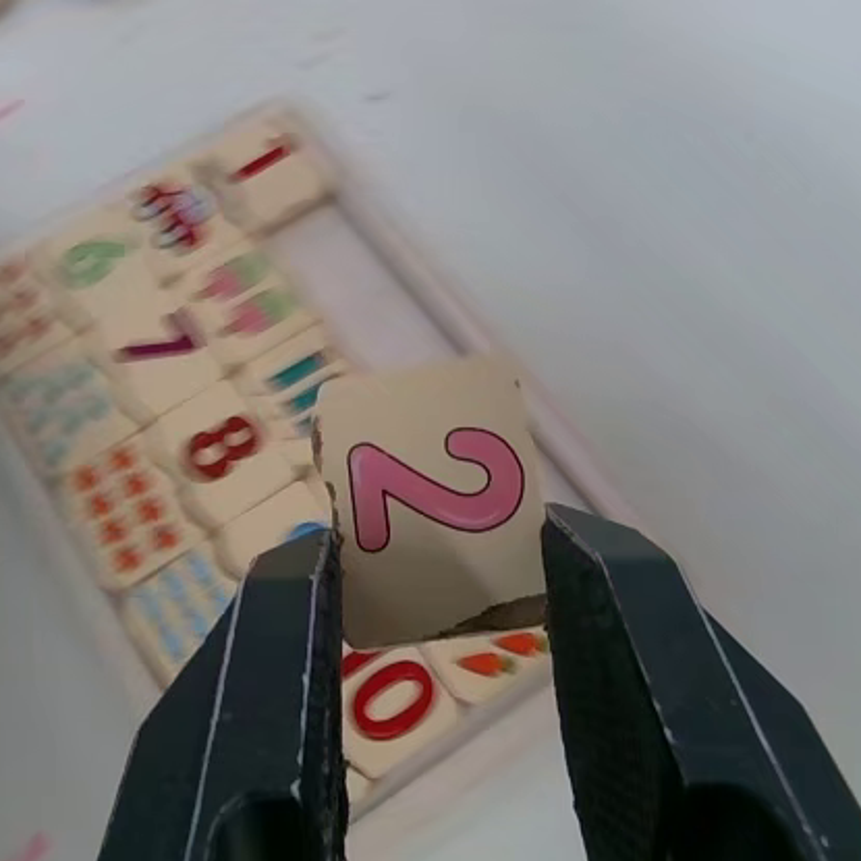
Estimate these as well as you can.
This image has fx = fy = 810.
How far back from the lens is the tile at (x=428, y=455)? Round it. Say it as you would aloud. ten centimetres
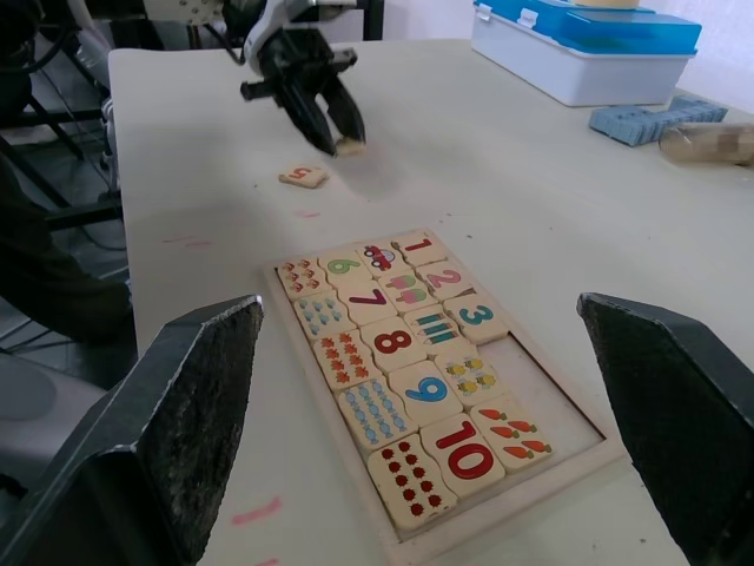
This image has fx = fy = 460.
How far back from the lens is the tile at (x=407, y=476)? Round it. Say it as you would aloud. twenty centimetres
